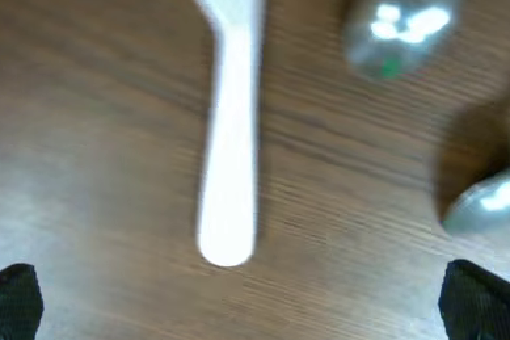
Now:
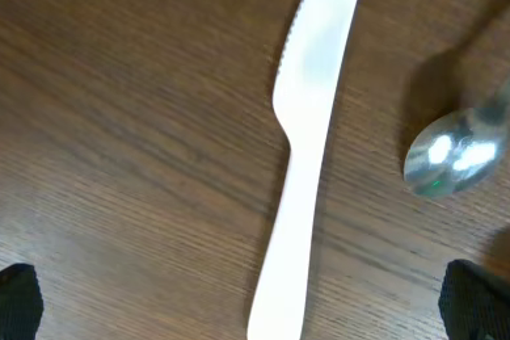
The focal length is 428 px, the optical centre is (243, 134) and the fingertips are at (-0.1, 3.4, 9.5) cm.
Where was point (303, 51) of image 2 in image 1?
out of view
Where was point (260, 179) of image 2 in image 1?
[196, 77]
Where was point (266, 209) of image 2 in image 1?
[204, 109]
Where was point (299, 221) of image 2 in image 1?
[240, 119]
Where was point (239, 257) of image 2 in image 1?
[181, 164]
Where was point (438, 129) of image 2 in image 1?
out of view
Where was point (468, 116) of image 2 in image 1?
out of view
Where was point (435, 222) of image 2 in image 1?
[389, 108]
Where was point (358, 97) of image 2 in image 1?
out of view
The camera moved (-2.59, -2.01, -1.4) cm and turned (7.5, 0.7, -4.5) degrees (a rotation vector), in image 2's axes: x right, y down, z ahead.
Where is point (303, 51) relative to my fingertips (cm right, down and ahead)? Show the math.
Match in image 1: out of view, so can't triangulate
Depth ≈ 15.7 cm
Right of the camera = (x - centre x) · depth / focal length = (303 - 243) · 15.7 / 428 = 2.2 cm
Down from the camera = (y - centre y) · depth / focal length = (51 - 134) · 15.7 / 428 = -3.0 cm
Offset = (right, down, depth) - fingertips = (2.2, -3.0, 15.7) - (-0.1, 3.4, 9.5) = (2.3, -6.4, 6.2) cm
Is that point where the fingertips would close? no
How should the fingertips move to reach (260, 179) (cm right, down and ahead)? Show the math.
Match in image 1: (196, 77)
Lens distortion: small
Without the rotation = (196, 77) rotated by (-7.5, -0.7, 4.5) degrees = (194, 130)
Disparity in x = 194 - 260 = -66 px
Pixels from centre = 194 - 243 = -49 px
Depth = (focal length · move right - pixels from centre · move ahead) / disparity = (428 · (-2.59) - (-49) · (-1.4)) / (-66) = (-1108.52 - 68.6) / (-66) = -1177.12 / (-66) = 17.8 cm
Right of the camera = (x - centre x) · depth / focal length = (260 - 243) · 17.8 / 428 = 0.7 cm
Down from the camera = (y - centre y) · depth / focal length = (179 - 134) · 17.8 / 428 = 1.9 cm
Offset = (right, down, depth) - fingertips = (0.7, 1.9, 17.8) - (-0.1, 3.4, 9.5) = (0.8, -1.5, 8.3) cm
Is that point where the fingertips would close? no
